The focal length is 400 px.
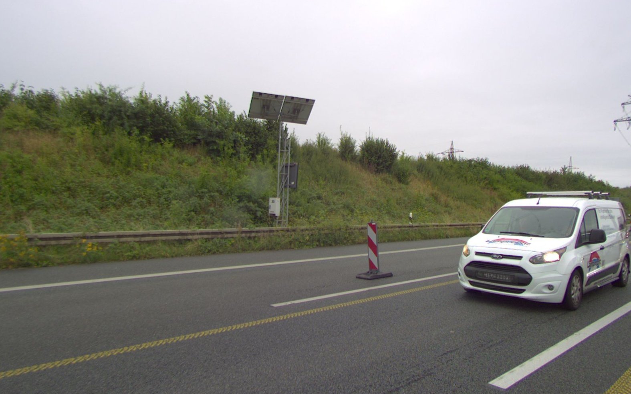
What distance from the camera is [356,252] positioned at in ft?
44.7

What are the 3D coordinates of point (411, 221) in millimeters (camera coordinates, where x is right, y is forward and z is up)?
(5865, 24258, -1445)

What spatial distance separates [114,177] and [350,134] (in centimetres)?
2009

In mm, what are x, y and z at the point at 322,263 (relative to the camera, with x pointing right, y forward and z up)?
(190, 10701, -1728)

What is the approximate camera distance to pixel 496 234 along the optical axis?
6.94 metres

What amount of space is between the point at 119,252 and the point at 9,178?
6213 mm

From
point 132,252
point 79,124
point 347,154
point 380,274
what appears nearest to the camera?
point 380,274

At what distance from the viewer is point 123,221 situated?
14.6m

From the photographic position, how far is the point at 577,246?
6.17 metres

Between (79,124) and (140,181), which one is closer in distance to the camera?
(140,181)

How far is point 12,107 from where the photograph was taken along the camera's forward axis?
17644mm

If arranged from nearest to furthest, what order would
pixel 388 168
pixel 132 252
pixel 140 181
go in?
1. pixel 132 252
2. pixel 140 181
3. pixel 388 168

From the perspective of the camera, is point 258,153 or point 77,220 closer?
point 77,220

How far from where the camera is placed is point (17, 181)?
1410cm

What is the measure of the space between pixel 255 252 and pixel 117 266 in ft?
13.9

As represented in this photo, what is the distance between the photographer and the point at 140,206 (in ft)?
51.6

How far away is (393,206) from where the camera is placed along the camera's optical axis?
85.9 feet

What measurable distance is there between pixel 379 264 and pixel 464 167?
123 feet

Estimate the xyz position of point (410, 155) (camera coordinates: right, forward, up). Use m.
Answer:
(9.17, 38.41, 3.83)

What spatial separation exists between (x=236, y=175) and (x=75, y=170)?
23.4 ft

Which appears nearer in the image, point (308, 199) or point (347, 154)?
point (308, 199)

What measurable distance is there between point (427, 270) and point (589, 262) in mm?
3676

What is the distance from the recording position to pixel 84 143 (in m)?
18.0
